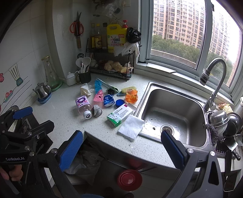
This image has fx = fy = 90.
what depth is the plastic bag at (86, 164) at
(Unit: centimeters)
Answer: 70.5 cm
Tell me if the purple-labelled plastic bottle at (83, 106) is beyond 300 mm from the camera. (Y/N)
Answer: Y
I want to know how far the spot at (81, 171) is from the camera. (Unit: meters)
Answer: 0.575 m
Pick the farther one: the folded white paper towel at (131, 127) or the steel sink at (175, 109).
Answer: the steel sink
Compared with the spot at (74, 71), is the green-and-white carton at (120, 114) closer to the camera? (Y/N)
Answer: Y
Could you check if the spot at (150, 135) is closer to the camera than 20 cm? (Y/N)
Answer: N
